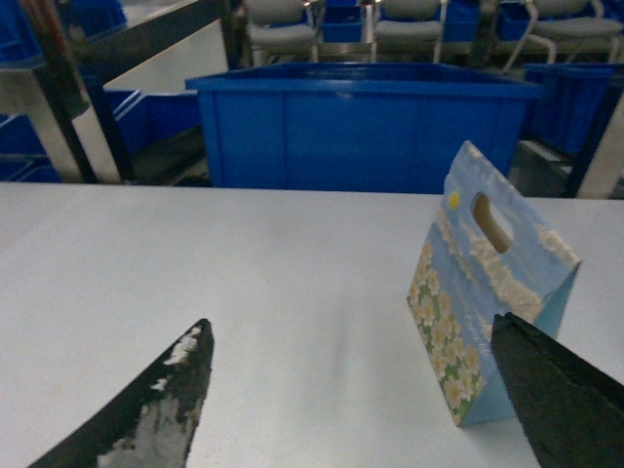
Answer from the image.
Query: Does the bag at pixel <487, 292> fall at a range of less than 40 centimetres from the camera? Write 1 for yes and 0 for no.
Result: 1
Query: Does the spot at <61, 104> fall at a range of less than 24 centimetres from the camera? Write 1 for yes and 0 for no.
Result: 0
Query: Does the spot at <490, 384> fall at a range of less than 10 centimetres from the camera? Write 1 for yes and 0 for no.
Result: 0
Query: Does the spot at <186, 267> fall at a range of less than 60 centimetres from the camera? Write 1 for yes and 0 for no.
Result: 1
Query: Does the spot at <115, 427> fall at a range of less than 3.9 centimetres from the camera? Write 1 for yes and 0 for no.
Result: 0
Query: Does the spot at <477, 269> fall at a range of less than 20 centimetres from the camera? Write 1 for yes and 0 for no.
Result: 0
